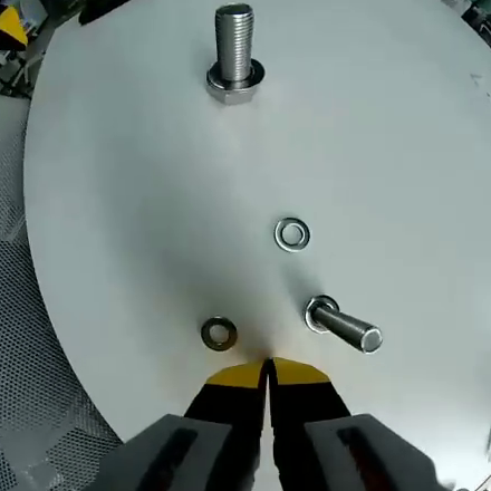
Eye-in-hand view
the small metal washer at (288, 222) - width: 19mm
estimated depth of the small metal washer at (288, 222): 127mm
